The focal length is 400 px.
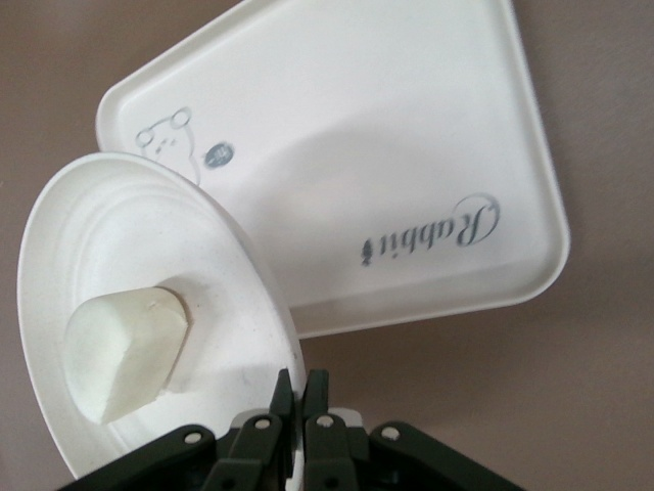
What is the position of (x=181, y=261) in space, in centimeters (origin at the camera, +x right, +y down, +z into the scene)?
(-7.4, 0.7, 19.6)

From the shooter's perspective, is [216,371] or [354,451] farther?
[216,371]

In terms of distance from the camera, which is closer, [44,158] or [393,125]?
[393,125]

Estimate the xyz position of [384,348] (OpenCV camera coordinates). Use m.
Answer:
(0.037, 0.068, 0.266)

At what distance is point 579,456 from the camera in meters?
0.228

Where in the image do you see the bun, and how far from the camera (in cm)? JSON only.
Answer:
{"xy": [125, 349], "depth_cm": 16.9}

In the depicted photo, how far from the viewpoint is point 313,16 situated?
24.2 centimetres

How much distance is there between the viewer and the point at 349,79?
240 millimetres

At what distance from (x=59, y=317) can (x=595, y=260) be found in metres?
0.303

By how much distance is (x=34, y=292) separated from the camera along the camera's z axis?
0.223 m

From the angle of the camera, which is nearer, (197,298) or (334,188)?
(197,298)

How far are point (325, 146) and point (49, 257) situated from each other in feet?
0.568

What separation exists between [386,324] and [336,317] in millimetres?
34

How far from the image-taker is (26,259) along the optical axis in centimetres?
21.4

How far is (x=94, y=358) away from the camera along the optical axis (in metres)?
0.174

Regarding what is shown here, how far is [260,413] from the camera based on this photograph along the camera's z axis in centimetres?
13.0

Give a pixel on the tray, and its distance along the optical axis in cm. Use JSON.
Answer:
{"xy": [388, 153], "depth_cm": 23.9}

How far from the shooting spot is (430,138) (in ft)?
0.747

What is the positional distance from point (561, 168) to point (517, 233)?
0.040 m
